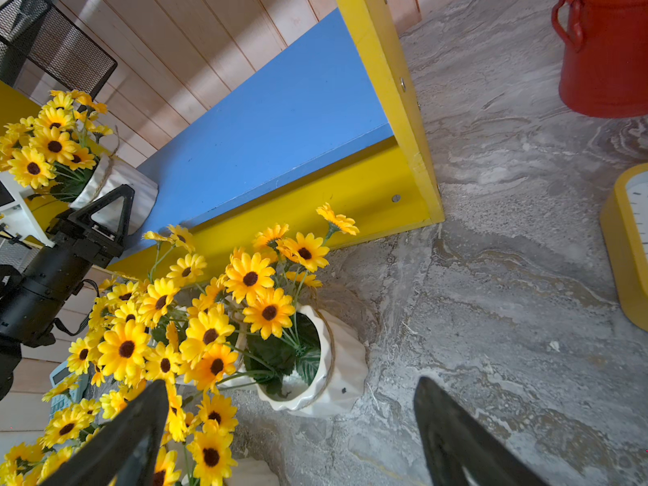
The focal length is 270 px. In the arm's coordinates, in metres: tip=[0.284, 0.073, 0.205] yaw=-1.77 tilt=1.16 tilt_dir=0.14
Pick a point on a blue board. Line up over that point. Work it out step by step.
Blue board: pixel (304, 114)
Where the gripper would land: (434, 417)
Error right in the image ≈ -0.024 m
Error up in the image ≈ 0.230 m
Image right, in the arm's axes = (cos(yaw), sin(yaw)) = (cos(-1.77), sin(-1.77)) = (-0.198, -0.980)
Image up, in the arm's axes = (-sin(yaw), cos(yaw)) = (0.980, -0.198)
Move = error right * image right + error up * image up = -0.024 * (-0.198, -0.980) + 0.230 * (0.980, -0.198) = (0.230, -0.022) m
New position = tip + move = (0.284, 0.073) + (0.230, -0.022) = (0.514, 0.051) m
Distance to move = sqrt(0.230^2 + (-0.022)^2) = 0.231 m
Lined up before moving (within 0.02 m)? 0.231 >= 0.02, so no
